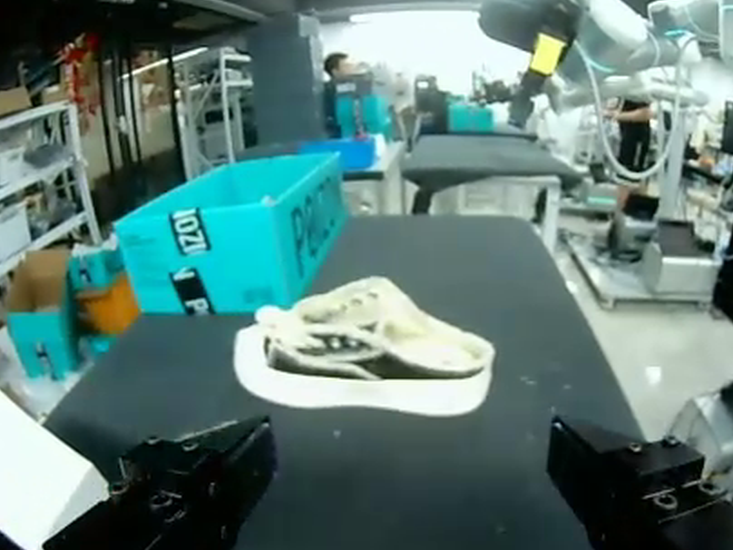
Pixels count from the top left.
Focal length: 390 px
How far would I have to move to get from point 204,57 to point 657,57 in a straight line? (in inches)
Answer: about 163 inches
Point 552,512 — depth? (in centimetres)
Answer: about 22 centimetres
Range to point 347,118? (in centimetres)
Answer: about 195 centimetres
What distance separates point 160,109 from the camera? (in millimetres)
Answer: about 2906 millimetres
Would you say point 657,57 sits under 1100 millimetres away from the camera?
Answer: yes
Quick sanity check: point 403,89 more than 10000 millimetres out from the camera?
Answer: no
